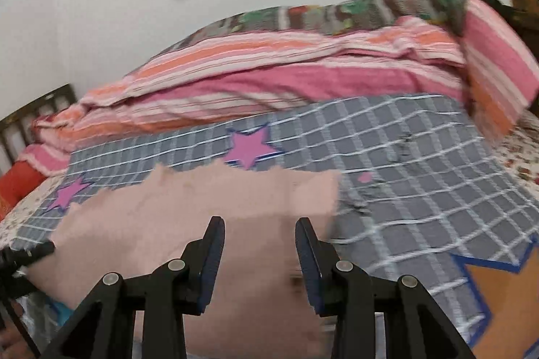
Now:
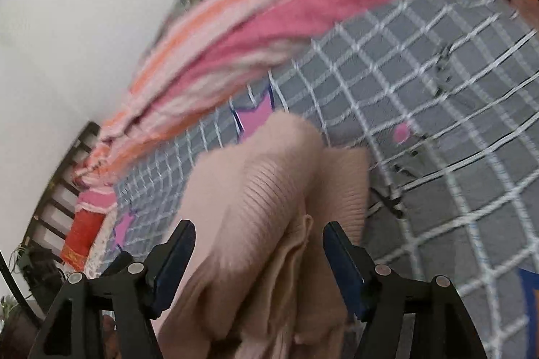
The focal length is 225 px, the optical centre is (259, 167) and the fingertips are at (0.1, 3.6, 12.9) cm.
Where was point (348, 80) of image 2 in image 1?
[334, 137]
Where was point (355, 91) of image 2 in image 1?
[338, 145]
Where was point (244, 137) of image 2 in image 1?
[233, 153]
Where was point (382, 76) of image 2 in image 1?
[361, 141]
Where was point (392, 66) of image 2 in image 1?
[368, 137]
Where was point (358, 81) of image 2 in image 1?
[341, 139]
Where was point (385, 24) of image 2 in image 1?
[373, 109]
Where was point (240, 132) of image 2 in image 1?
[229, 148]
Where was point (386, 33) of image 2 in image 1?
[371, 116]
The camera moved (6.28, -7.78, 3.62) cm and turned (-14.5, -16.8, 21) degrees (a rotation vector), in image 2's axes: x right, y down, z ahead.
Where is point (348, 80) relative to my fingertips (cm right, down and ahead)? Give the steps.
In image 1: (334, 137)
Lens distortion: too large to triangulate
Depth by eye ≈ 23.1 cm
Right of the camera ≈ 10.3 cm
Down from the camera ≈ -10.0 cm
From the fingertips = (right, down, depth) − fingertips = (10.3, -10.0, 23.1) − (0.1, 3.6, 12.9) = (10.2, -13.6, 10.2) cm
Would the fingertips close on that exact spot? no
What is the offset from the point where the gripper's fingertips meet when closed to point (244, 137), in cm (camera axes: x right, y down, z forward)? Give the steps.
In image 1: (233, 153)
Lens distortion: small
Without the rotation = (233, 153) rotated by (14.5, 16.8, -21) degrees = (284, 93)
Disparity in y = 93 − 137 = -44 px
Pixels from centre = 93 − 167 = -74 px
Depth = (focal length × move down − pixels from centre × move ahead) / disparity = (225 × (-7.78) − (-74) × 3.62) / (-44) = (-1750.5 − (-267.88)) / (-44) = -1482.62 / (-44) = 33.7 cm
Right of the camera = (x − centre x) × depth / focal length = (244 − 259) × 33.7 / 225 = -2.2 cm
Down from the camera = (y − centre y) × depth / focal length = (137 − 167) × 33.7 / 225 = -4.5 cm
From the fingertips = (right, down, depth) − fingertips = (-2.2, -4.5, 33.7) − (0.1, 3.6, 12.9) = (-2.3, -8.1, 20.8) cm
Would the fingertips close on that exact spot? no
